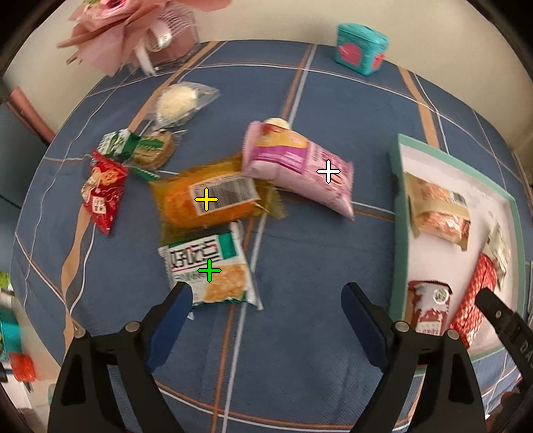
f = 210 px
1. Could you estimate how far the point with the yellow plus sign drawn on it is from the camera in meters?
0.145 m
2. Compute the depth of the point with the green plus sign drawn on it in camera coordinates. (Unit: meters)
0.142 m
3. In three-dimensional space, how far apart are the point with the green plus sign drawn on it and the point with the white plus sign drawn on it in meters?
0.116 m
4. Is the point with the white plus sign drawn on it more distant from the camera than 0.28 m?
No
